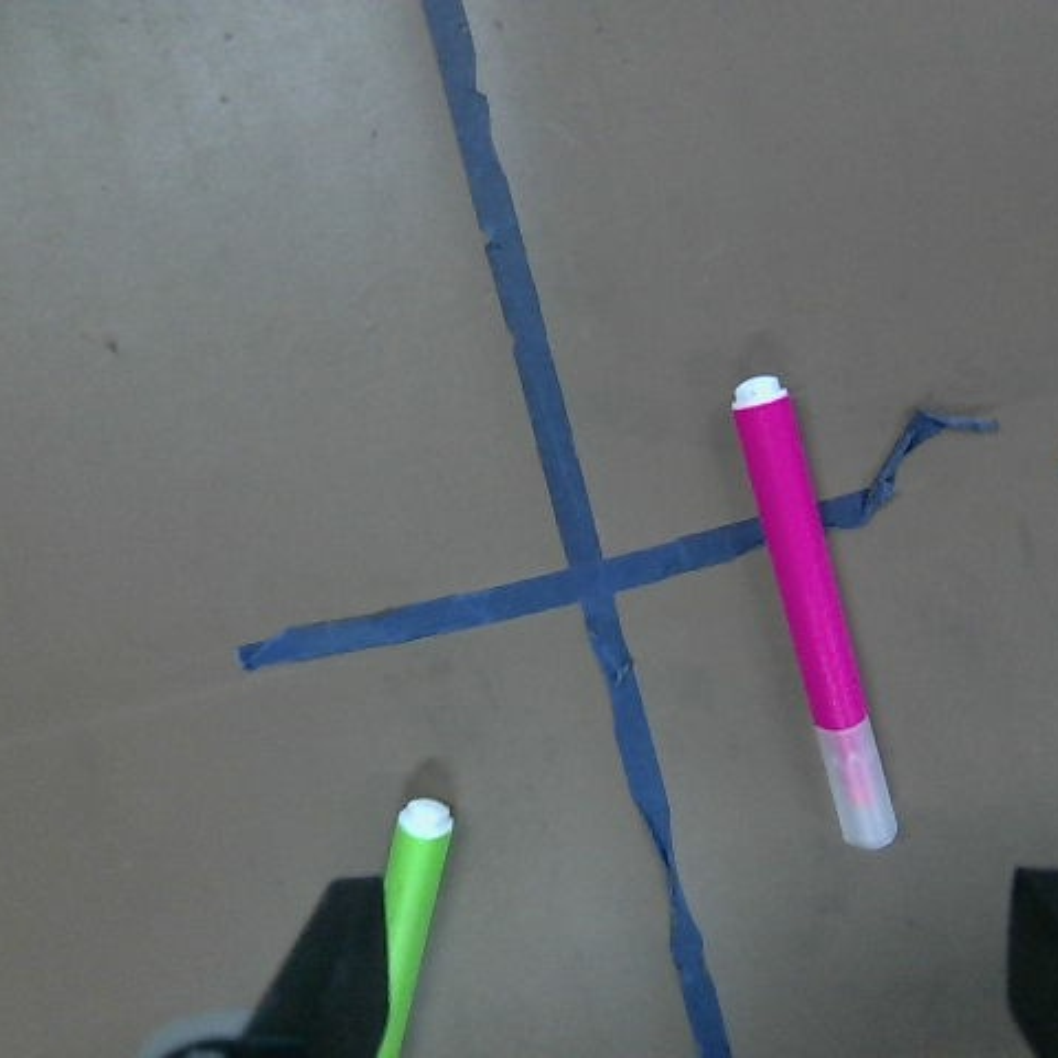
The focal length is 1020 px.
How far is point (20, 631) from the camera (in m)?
0.287
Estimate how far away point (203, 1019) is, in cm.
30.5
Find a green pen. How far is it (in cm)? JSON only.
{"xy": [424, 825], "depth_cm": 28.5}
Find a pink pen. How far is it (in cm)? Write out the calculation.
Pixel: (785, 497)
Edges: (755, 377), (877, 846)
Size in the image = √((877 - 755)² + (846 - 377)²) = 485 px
Real size ≈ 13.8 cm
Distance = focal length × real size / size in the image = 1020 × 13.8 / 485 = 29.0 cm
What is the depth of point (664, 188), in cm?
27.1
